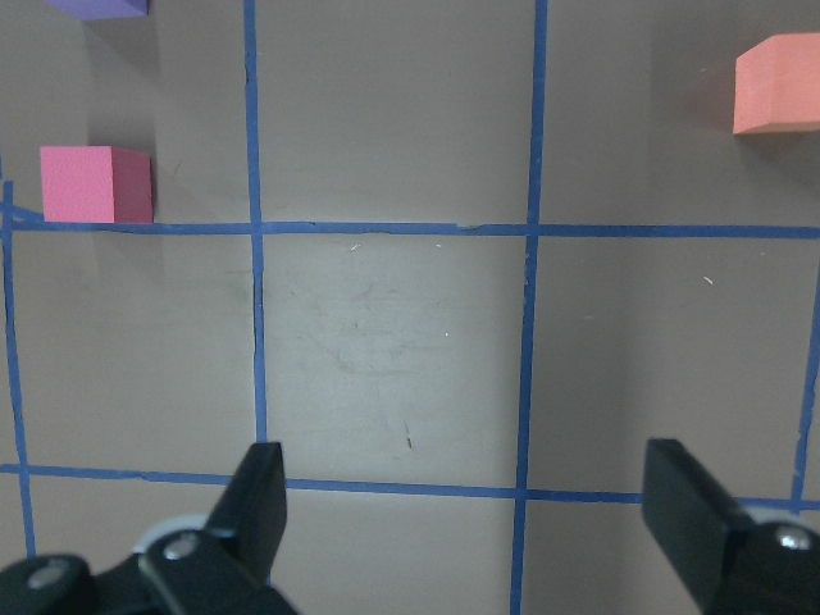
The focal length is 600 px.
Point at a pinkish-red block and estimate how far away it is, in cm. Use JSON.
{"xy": [92, 182], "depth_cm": 47.3}
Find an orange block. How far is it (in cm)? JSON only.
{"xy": [778, 71], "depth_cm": 41.9}
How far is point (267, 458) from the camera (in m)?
0.133
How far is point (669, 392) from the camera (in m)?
0.521
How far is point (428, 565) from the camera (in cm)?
56.4
